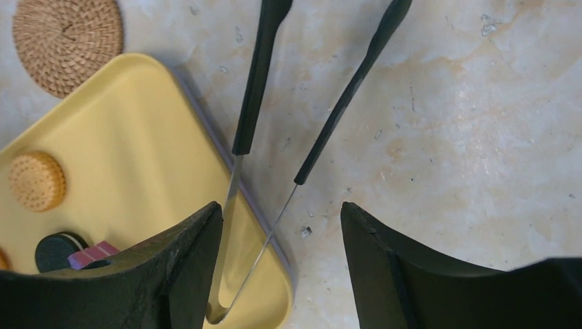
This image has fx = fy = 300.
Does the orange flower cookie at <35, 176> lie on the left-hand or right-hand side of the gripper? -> Left
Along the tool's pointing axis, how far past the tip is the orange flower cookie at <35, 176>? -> 6.6 centimeters
